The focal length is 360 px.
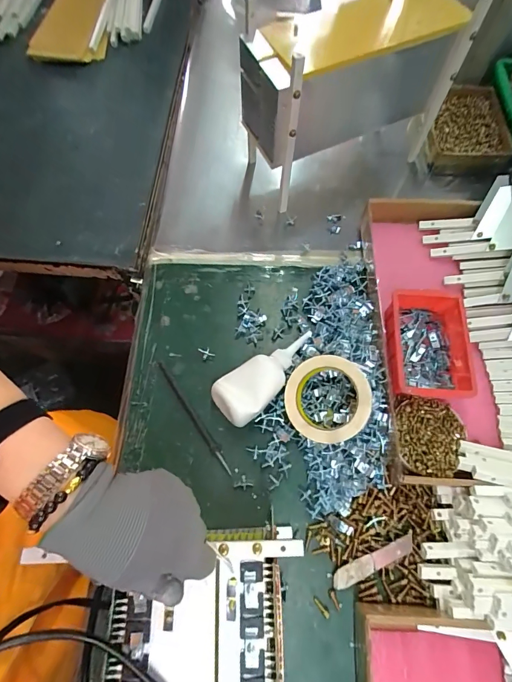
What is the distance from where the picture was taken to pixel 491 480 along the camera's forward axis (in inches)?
16.84

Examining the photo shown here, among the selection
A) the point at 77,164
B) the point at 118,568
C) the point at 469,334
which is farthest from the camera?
the point at 77,164

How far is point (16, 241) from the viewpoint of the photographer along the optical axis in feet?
2.099

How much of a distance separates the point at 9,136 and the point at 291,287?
0.704 metres

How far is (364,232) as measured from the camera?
1.992ft

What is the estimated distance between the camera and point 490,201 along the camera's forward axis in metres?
0.560

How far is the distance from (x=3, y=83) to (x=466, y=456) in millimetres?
1146

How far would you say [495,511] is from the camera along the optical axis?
41.1cm

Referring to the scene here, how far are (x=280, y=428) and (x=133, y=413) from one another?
0.669ft

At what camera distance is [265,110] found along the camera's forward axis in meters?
0.535

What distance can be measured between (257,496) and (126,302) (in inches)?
26.07

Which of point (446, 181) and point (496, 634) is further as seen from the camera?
point (446, 181)

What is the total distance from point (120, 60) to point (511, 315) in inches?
38.71

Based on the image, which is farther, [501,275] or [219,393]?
[501,275]

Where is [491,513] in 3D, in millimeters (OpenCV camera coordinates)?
(264, 192, 411)

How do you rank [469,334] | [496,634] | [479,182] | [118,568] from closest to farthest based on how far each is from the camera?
1. [118,568]
2. [496,634]
3. [469,334]
4. [479,182]

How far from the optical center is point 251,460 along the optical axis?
486mm

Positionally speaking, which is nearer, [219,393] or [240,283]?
[219,393]

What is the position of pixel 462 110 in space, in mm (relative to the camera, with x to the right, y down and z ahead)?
(378, -421, 660)

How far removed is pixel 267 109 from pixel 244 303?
28.4 cm

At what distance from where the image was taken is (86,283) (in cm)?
99.3

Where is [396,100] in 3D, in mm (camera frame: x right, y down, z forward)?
(204, -349, 523)

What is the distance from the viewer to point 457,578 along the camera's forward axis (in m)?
0.418
